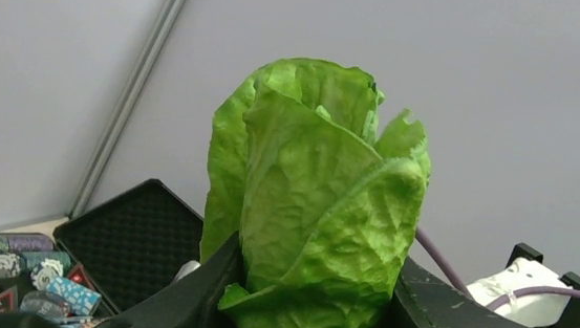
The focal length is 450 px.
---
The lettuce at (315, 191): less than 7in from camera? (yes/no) yes
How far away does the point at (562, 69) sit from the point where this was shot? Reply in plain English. Roughly 28.9in.
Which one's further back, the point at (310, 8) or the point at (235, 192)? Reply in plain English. The point at (310, 8) is further away.
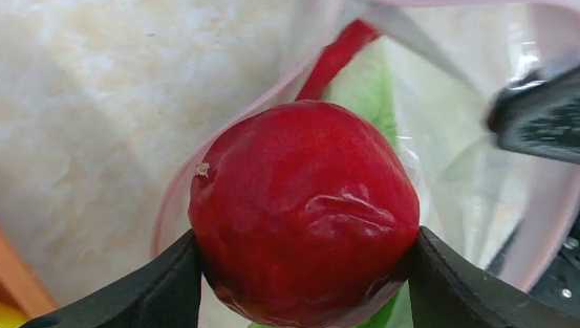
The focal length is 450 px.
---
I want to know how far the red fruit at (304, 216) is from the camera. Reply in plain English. The red fruit at (304, 216) sits about 4.4in away.
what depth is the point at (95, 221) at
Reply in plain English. Depth: 13.2in.
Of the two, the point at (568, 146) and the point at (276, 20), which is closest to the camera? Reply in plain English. I'd say the point at (568, 146).
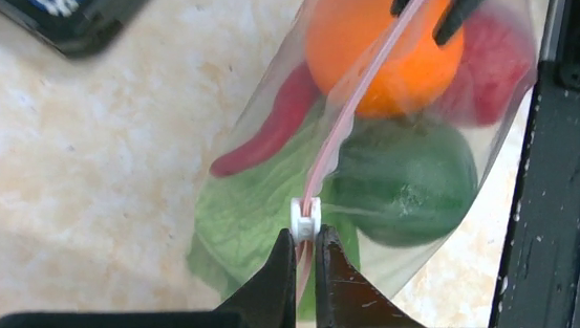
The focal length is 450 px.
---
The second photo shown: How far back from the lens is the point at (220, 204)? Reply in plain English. Maybe 4.7in.
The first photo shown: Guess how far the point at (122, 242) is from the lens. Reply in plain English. The point at (122, 242) sits about 31.0in away.
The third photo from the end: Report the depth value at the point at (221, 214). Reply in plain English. Approximately 5.0in.
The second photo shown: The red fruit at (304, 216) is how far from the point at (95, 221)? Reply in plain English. Roughly 10.6in.
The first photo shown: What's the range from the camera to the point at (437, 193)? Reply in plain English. Approximately 31.7in.
